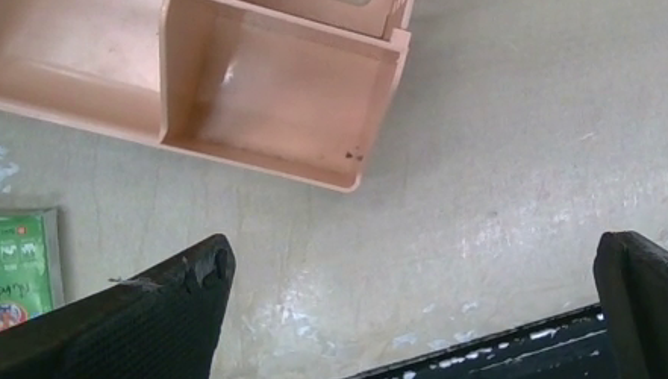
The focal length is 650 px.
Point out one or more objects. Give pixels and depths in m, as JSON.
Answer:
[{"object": "small green box", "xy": [6, 272], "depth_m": 0.314}]

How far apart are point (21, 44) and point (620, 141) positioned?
11.10 inches

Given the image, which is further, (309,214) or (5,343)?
(309,214)

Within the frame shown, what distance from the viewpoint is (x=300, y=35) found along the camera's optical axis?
307 mm

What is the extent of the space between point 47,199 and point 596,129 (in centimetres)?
26.8

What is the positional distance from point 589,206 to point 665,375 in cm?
23.0

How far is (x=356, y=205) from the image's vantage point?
13.00 inches

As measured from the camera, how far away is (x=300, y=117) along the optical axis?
319 mm

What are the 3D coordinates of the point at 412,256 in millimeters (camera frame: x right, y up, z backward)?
(41, -34, -334)

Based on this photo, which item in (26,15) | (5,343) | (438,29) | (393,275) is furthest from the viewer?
(393,275)

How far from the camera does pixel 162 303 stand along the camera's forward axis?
0.407 ft

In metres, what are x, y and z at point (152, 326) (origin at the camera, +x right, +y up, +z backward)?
(-0.030, -0.023, -0.120)

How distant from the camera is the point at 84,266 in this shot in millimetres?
334

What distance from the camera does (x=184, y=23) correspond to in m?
0.254

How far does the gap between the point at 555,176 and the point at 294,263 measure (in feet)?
0.459

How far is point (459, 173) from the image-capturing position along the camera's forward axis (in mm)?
327

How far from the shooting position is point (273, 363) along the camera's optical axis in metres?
0.343
